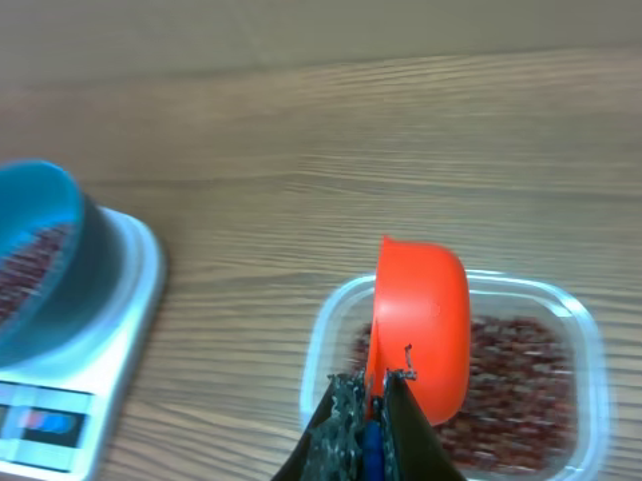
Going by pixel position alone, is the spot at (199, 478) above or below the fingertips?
Below.
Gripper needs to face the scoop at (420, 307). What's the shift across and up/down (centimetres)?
Right 1.2 cm; up 0.0 cm.
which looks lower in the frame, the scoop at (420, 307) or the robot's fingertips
The robot's fingertips.
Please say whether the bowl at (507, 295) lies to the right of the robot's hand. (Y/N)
Y.
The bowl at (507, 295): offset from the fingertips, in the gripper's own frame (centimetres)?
Right 7.3 cm; down 6.4 cm; forward 14.4 cm.
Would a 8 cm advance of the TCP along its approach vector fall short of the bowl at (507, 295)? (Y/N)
Y.
